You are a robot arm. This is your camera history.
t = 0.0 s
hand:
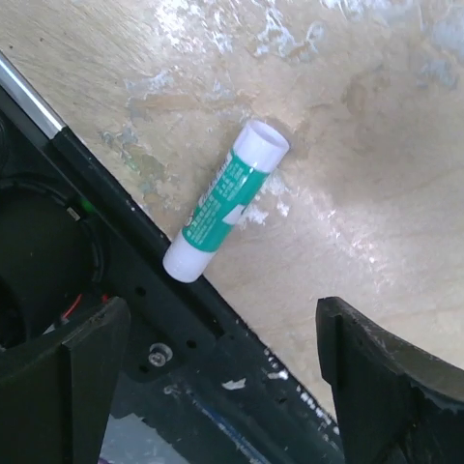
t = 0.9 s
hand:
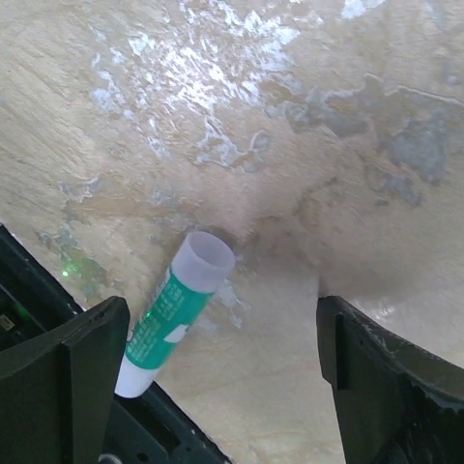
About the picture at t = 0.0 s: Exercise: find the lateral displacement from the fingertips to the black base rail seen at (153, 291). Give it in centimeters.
4.3 cm to the left, approximately.
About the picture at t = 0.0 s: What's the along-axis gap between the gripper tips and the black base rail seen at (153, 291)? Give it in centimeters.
4.5 cm or so.
